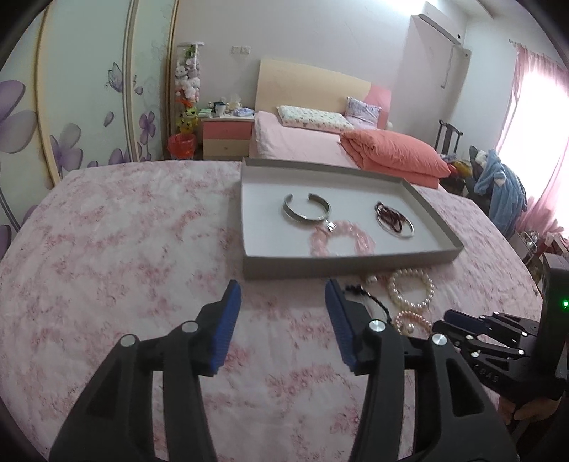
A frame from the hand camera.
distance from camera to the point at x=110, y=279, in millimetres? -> About 170 millimetres.
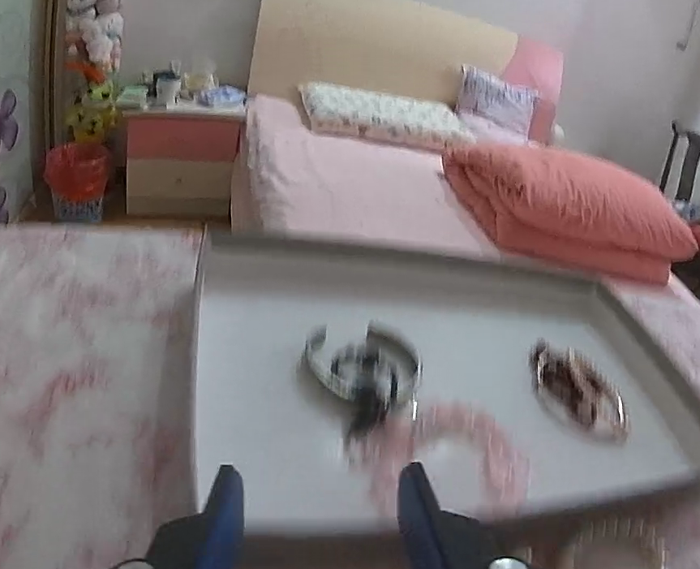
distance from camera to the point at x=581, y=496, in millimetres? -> About 230 millimetres.
